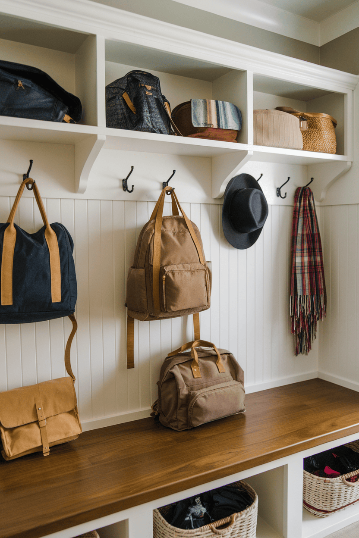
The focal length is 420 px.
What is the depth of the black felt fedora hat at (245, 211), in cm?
197.9
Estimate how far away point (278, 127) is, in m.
1.895
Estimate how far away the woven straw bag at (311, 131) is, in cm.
205.5
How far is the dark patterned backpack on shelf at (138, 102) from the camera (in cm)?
158.1
